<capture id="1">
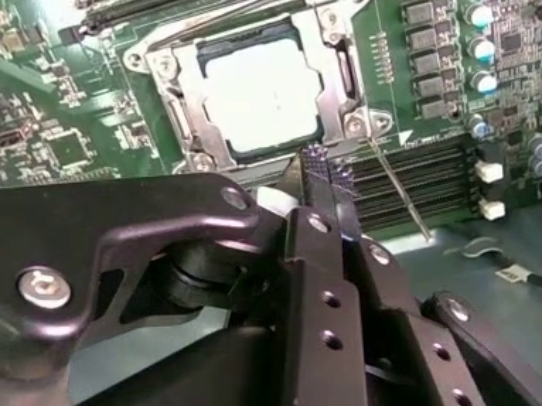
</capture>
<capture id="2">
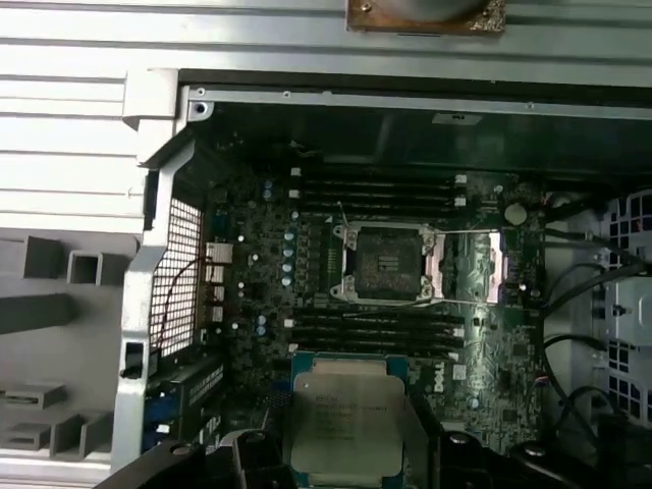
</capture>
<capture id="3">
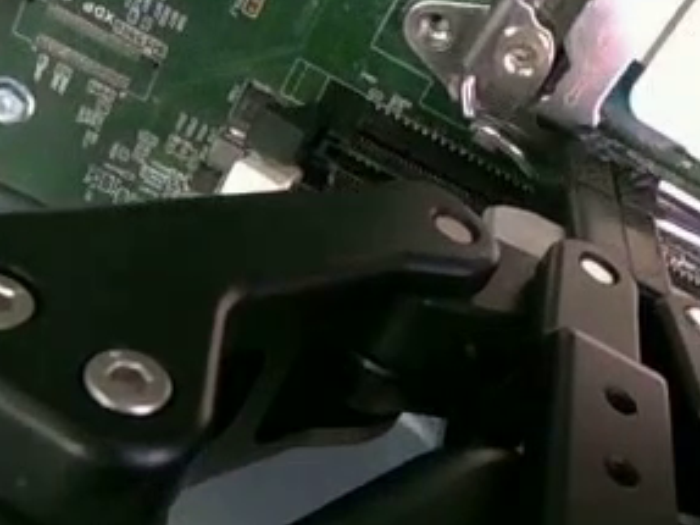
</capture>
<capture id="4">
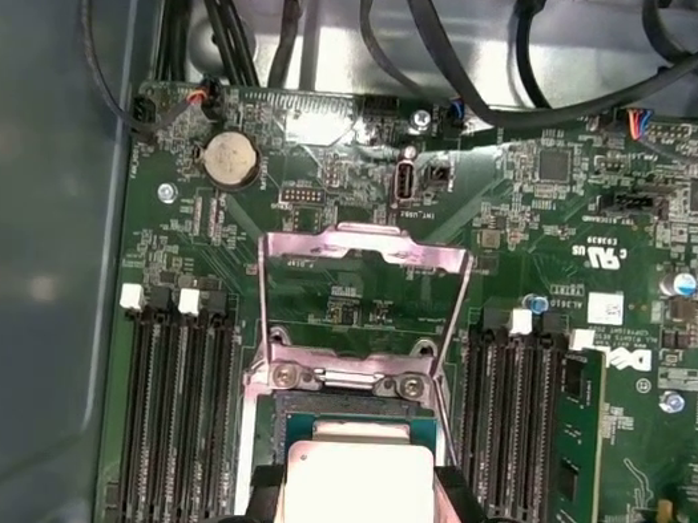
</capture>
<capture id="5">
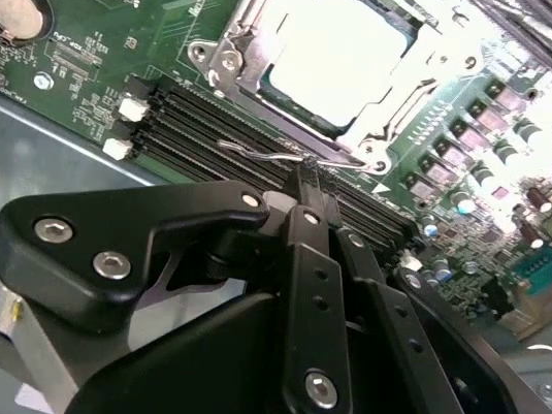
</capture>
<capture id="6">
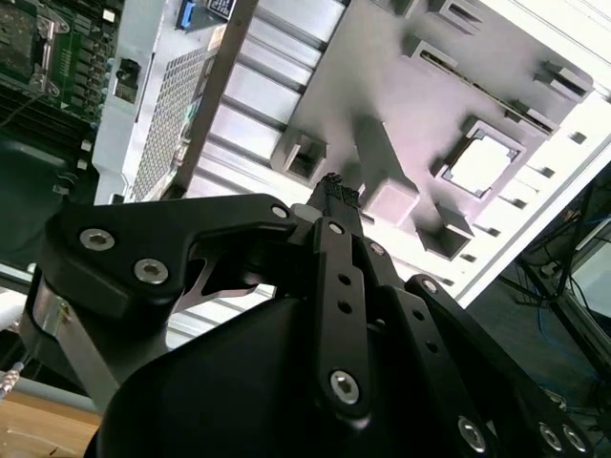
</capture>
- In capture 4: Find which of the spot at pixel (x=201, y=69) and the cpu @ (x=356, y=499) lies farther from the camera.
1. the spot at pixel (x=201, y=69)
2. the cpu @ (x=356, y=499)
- 1
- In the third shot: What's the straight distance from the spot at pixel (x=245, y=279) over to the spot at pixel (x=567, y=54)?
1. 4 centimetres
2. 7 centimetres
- 2
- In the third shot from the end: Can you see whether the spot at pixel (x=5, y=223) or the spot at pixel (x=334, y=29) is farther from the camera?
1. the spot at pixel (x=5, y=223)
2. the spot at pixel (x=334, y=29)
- 2
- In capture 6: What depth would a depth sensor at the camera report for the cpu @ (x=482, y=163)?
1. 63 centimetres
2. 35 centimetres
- 2
